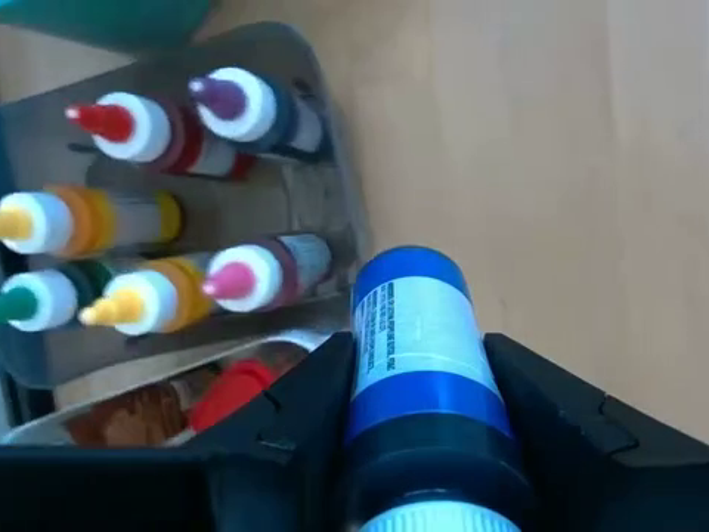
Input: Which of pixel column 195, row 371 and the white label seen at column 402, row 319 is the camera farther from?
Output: pixel column 195, row 371
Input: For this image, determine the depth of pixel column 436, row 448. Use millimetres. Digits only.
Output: 66
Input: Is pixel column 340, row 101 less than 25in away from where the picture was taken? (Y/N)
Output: Y
